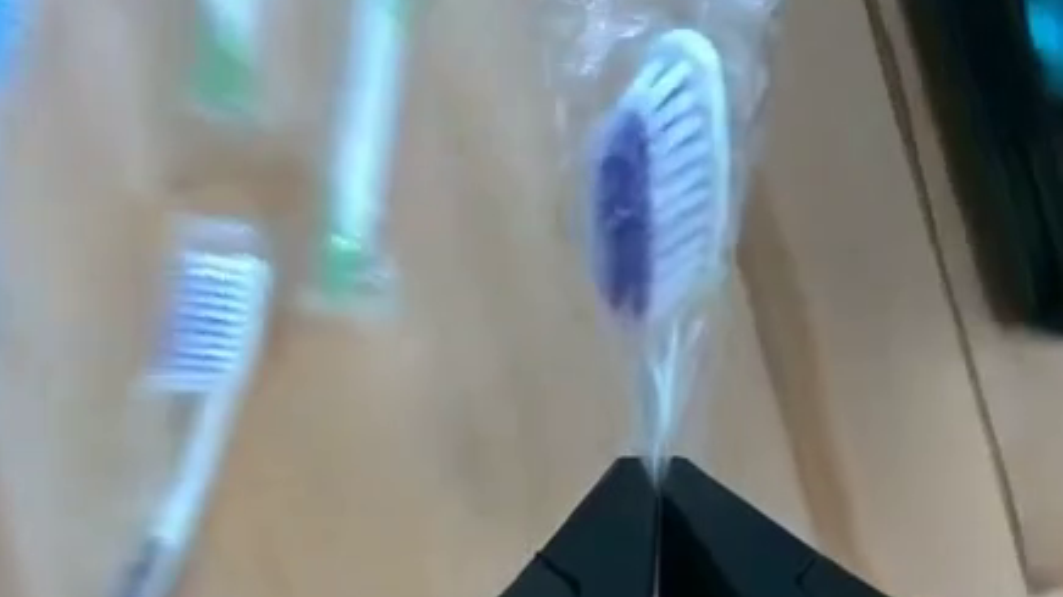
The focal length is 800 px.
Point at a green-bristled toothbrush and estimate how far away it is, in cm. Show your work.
Location: (354, 269)
Endpoints: (334, 117), (397, 122)
Size in the image = sqrt((397 - 334)^2 + (122 - 117)^2) = 63 px
Actual size ≈ 1.5 cm
Depth = focal length * actual size / size in the image = 800 * 1.5 / 63 = 19.0 cm
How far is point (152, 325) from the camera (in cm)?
18.7
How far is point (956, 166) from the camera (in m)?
0.18
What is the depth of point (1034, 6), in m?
0.16
